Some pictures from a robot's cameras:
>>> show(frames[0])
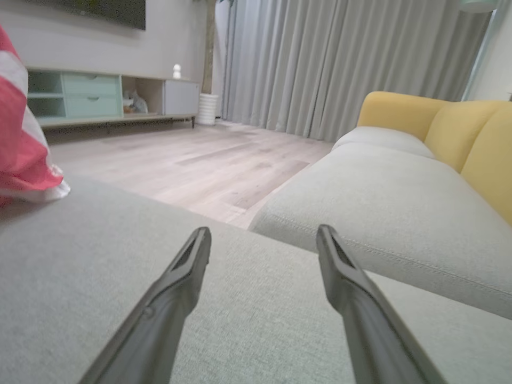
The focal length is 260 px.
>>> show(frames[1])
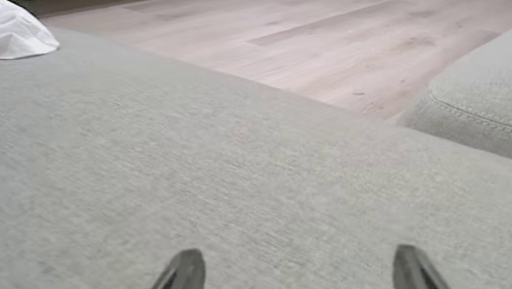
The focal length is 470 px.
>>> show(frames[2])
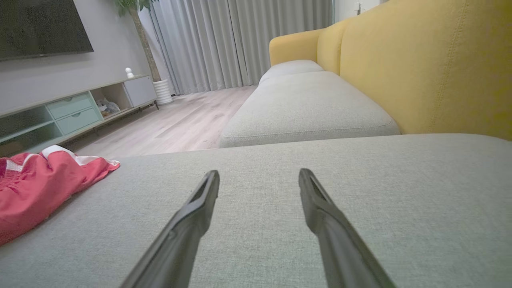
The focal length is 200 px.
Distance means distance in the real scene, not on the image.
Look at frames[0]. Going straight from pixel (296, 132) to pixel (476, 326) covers 3.50 meters.
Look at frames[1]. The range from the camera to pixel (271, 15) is 2.17 meters.
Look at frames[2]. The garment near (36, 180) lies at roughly 0.31 meters from the camera.
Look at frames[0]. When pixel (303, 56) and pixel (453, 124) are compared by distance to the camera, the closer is pixel (453, 124).
